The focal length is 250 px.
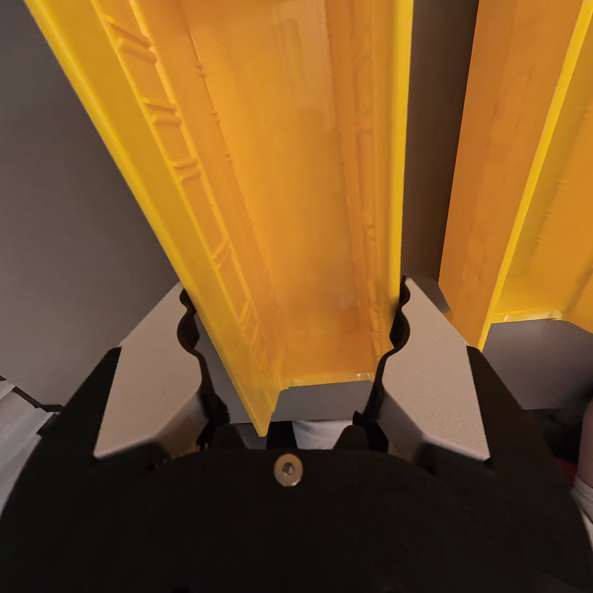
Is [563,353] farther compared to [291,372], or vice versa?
[563,353]

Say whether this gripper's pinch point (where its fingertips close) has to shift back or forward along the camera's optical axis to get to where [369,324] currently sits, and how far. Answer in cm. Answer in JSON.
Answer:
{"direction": "forward", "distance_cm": 4.5}

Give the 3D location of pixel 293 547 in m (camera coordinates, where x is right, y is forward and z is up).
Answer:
(0.000, 0.041, -0.041)

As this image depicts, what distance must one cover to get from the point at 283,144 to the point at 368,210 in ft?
0.296

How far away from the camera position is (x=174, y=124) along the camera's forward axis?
0.406 ft

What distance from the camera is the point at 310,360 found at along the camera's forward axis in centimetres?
23.8

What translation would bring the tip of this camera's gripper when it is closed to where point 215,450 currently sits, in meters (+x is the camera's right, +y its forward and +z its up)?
(-0.017, -0.100, -0.047)

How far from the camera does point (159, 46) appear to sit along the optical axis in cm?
11.9

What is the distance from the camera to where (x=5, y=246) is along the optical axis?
0.886 feet

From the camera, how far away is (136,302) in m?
0.304

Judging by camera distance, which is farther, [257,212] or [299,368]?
[299,368]

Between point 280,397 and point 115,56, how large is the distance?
0.400 metres

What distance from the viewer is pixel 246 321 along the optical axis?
0.571 feet

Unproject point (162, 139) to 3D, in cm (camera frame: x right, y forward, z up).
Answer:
(-6.1, 11.4, 7.2)

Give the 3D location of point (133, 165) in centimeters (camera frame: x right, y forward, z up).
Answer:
(-6.4, 9.7, 5.1)

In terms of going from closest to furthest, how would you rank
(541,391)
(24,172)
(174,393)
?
(174,393) → (24,172) → (541,391)

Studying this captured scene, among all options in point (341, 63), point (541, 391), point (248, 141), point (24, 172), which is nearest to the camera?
point (341, 63)

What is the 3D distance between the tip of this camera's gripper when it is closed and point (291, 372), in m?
0.118

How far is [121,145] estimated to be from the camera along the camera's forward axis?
0.305 ft

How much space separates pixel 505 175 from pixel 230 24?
176 mm

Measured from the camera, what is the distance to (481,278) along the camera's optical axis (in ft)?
0.522

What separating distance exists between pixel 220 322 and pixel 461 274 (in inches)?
7.08

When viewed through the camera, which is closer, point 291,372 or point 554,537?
point 554,537

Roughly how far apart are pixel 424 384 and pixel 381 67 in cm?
10.9

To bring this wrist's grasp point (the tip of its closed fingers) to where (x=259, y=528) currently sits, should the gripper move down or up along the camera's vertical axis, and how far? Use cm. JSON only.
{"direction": "down", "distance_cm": 5.4}

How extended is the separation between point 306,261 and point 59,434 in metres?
0.187

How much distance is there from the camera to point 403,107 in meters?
0.087
